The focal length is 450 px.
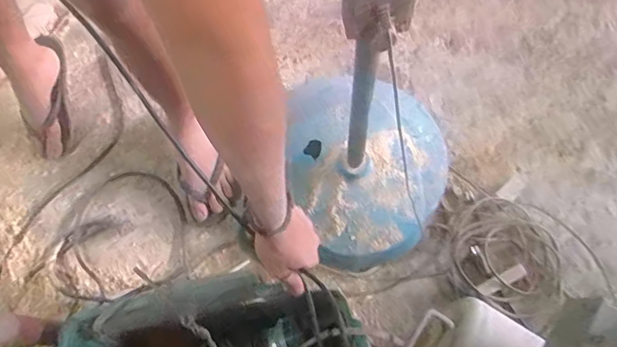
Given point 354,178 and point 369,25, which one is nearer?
point 369,25

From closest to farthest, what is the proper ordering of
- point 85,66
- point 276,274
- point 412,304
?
1. point 276,274
2. point 412,304
3. point 85,66

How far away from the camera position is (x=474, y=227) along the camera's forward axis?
90.8 centimetres

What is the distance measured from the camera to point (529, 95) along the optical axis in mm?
1049

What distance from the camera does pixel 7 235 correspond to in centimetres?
94.9

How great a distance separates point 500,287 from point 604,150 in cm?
41.9

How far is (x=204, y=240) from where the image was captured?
3.078ft

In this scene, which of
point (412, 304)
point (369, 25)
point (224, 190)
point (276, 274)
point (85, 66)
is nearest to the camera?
point (369, 25)

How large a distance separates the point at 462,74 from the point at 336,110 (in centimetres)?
36.2

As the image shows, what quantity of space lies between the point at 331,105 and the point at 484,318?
51.0cm

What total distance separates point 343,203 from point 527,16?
0.73 m

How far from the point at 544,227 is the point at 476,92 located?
1.131ft

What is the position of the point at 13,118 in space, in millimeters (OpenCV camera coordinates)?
(-691, -128, 1050)

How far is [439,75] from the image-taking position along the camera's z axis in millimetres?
1082

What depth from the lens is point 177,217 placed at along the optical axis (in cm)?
96.6

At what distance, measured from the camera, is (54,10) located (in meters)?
1.18

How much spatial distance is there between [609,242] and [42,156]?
4.019 ft

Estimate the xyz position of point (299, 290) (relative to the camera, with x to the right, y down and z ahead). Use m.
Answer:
(-0.012, 0.152, 0.582)

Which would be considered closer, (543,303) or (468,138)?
(543,303)

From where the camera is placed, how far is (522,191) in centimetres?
94.0

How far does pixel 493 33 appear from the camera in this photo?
1126mm

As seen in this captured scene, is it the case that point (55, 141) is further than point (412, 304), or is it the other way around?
point (55, 141)

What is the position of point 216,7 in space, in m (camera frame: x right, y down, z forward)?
(-0.053, -0.095, 0.258)
